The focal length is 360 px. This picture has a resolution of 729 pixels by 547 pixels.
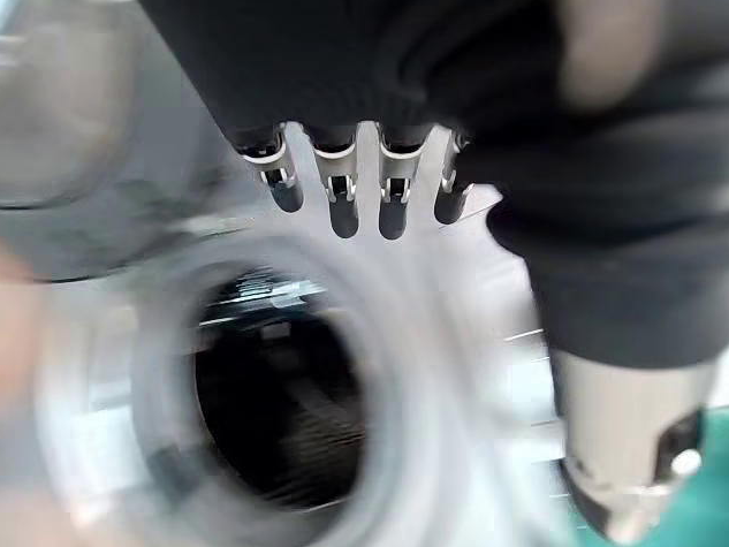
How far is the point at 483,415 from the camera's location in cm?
27.6

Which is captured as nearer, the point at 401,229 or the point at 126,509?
the point at 401,229

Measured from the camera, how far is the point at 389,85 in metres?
0.075

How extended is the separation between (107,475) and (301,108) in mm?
467

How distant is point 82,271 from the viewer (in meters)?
0.375

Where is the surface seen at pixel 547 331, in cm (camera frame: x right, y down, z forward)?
(4.3, 1.3, 8.3)

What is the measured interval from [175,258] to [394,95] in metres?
0.347

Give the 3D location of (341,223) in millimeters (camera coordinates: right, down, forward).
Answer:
(-11, -24, 174)

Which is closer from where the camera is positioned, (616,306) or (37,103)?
(616,306)

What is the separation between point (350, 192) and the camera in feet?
0.522

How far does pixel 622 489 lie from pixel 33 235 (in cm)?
45.5

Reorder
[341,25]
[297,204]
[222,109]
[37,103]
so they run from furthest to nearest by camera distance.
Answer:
[37,103]
[297,204]
[222,109]
[341,25]

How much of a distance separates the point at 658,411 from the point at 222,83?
0.379 feet

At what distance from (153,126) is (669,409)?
331 millimetres

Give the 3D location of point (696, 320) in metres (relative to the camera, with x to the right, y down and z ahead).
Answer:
(0.060, 0.009, 0.063)

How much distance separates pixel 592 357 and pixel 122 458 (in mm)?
475

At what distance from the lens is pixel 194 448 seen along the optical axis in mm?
402

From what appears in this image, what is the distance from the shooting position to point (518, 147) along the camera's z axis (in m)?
0.064

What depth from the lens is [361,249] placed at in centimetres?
29.8

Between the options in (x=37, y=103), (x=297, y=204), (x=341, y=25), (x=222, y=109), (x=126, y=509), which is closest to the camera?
(x=341, y=25)

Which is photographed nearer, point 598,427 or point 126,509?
point 598,427

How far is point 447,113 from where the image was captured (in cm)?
7.1

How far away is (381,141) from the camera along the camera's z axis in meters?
0.128
